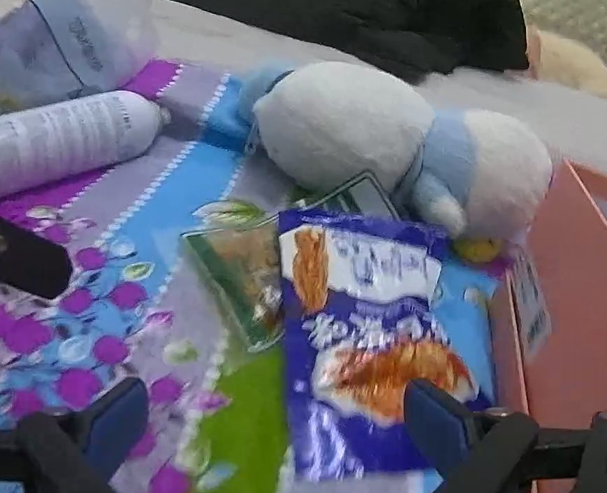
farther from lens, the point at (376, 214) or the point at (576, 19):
The point at (576, 19).
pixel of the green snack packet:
(244, 270)
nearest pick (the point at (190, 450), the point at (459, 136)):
The point at (190, 450).
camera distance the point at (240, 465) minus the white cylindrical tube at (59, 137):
-14 centimetres.
